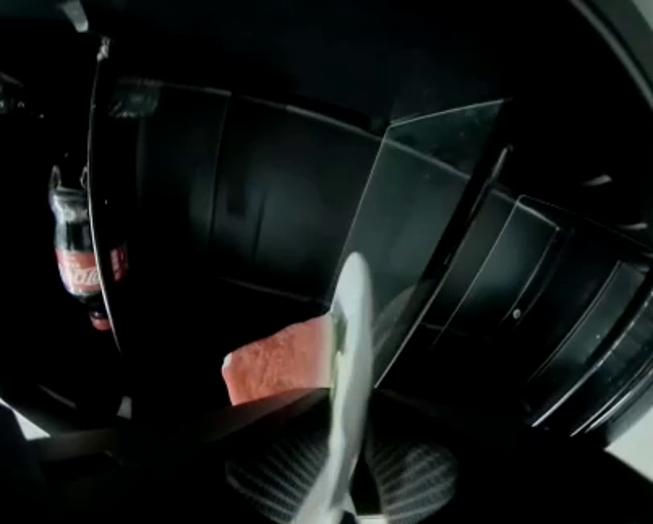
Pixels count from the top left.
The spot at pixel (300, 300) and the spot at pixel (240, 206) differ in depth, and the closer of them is the spot at pixel (240, 206).
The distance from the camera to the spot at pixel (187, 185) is 13 inches.
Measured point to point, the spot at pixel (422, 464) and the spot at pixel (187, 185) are 15 inches apart.
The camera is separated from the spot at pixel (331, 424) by 4 inches.
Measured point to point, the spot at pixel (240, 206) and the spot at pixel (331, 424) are 12 inches apart.
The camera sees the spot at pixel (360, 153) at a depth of 12 inches.
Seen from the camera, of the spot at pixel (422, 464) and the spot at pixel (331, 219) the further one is the spot at pixel (331, 219).
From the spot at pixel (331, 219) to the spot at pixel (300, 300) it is 6 inches.
